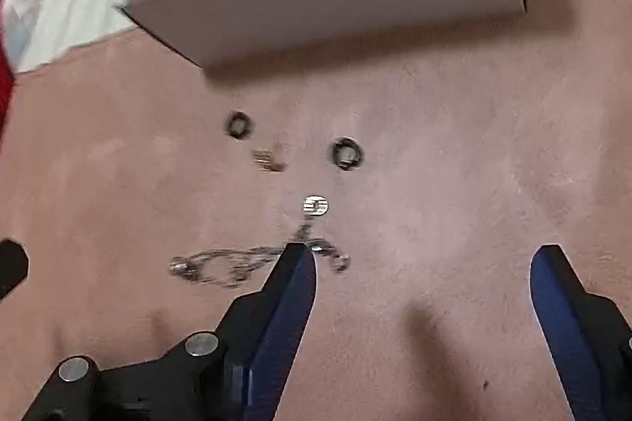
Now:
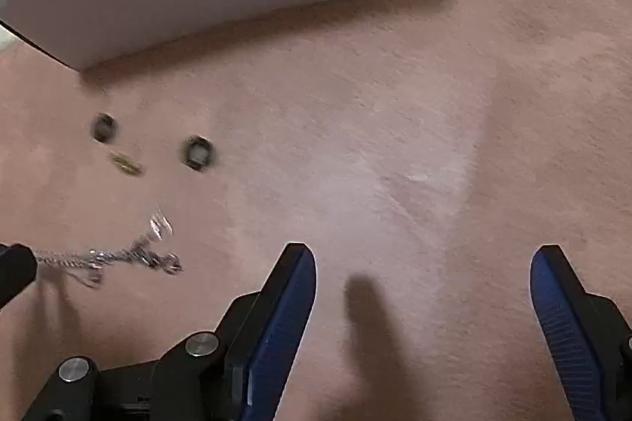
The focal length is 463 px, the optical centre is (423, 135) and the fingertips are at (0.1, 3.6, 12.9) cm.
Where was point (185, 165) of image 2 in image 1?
[332, 164]
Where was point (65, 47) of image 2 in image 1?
[198, 46]
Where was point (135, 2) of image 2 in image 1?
[284, 9]
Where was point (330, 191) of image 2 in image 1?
[476, 192]
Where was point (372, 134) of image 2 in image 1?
[515, 144]
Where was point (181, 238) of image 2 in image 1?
[332, 232]
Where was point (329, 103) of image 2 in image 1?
[473, 113]
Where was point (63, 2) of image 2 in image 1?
[210, 5]
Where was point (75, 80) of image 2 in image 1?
[199, 77]
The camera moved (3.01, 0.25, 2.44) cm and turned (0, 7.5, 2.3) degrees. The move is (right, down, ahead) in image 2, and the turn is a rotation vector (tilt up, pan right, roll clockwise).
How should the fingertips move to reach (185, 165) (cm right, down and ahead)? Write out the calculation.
Match in image 1: (332, 164)
Lens distortion: too large to triangulate
Depth by eye ≈ 16.6 cm
Right of the camera ≈ -9.4 cm
Down from the camera ≈ 1.2 cm
Offset = (right, down, depth) - fingertips = (-9.4, 1.2, 16.6) - (0.1, 3.6, 12.9) = (-9.5, -2.4, 3.7) cm
Between the fingers? no
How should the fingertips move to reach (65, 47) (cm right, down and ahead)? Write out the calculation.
Match in image 1: (198, 46)
Lens distortion: too large to triangulate
Depth by eye ≈ 17.3 cm
Right of the camera ≈ -17.5 cm
Down from the camera ≈ -4.3 cm
Offset = (right, down, depth) - fingertips = (-17.5, -4.3, 17.3) - (0.1, 3.6, 12.9) = (-17.6, -7.9, 4.4) cm
Between the fingers? no
